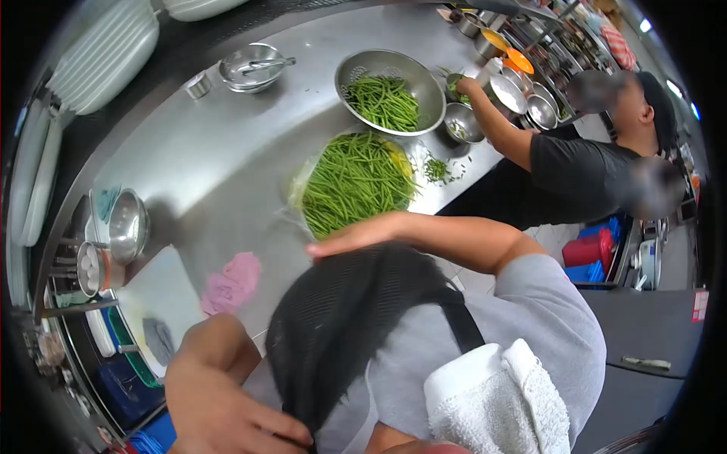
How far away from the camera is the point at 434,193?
0.70m

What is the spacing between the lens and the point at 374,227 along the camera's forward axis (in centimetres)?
30.6

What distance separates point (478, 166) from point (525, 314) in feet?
2.32

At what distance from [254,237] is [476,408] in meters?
0.62

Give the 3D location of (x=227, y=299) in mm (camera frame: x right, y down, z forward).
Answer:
(-366, 194, 553)

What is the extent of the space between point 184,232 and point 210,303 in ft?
0.78

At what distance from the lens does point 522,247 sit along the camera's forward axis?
0.30 metres

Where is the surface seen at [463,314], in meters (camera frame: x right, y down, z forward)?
(0.101, 0.082, 0.199)

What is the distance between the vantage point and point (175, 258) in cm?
55.2

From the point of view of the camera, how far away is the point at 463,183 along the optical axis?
722mm

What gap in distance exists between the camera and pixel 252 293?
581 millimetres

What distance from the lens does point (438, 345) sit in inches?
7.01

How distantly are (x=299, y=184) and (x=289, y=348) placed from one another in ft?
1.39

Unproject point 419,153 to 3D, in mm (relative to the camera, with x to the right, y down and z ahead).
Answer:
(181, -230, 659)

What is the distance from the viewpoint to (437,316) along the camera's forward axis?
0.21 meters

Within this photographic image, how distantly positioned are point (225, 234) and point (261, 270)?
0.15m

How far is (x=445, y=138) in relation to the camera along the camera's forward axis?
714mm
